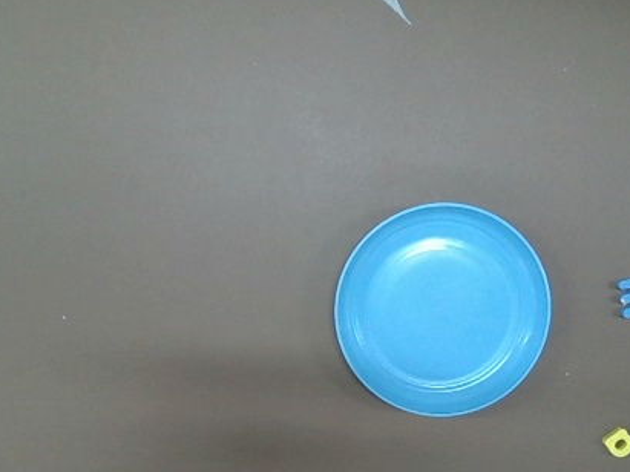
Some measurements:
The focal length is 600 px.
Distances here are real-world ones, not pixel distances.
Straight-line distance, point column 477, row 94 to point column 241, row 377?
13.7 inches
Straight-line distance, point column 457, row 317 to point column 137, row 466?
13.6 inches
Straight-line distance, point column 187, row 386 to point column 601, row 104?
18.6 inches
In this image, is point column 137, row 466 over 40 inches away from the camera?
no
